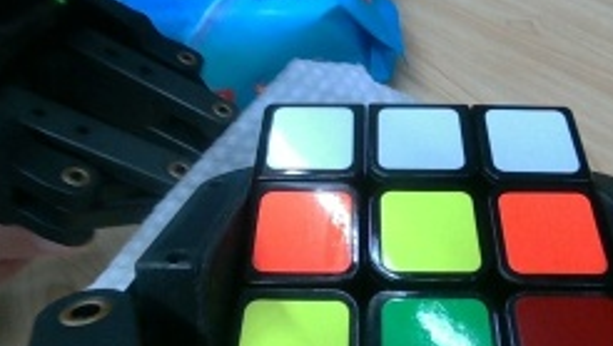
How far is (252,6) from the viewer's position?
0.257m

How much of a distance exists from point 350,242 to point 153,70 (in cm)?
9.8

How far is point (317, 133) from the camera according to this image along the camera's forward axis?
0.283 ft

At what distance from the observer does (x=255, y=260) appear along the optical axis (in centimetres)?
7.2

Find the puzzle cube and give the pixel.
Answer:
(432,247)

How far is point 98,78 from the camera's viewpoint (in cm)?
14.8

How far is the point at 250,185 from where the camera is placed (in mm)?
81

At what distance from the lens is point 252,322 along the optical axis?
66 millimetres

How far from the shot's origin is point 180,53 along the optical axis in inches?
6.30

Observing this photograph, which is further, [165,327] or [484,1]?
[484,1]

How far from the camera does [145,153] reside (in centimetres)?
13.1

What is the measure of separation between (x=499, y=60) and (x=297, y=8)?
119 mm

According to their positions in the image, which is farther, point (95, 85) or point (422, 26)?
point (422, 26)

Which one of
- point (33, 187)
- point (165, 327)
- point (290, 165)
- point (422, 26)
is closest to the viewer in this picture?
point (165, 327)

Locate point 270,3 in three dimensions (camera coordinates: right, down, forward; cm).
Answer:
(-1.6, -7.8, 25.5)

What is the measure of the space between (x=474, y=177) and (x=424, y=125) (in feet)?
0.042

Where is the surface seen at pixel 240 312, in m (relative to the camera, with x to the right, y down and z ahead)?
(-0.008, 0.017, 0.068)
